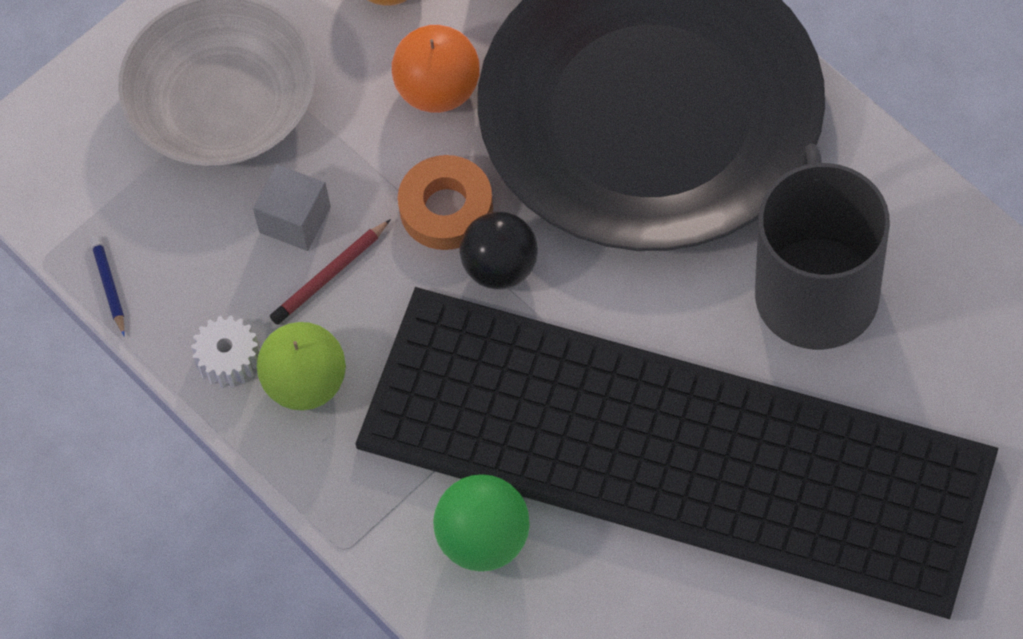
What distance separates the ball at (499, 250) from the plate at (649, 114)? 0.18 metres
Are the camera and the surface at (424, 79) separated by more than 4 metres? no
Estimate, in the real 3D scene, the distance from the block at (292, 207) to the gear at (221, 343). 0.11 metres
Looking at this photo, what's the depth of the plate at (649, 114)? 2.24 metres
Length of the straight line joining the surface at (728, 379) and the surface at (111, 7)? 1.42 metres
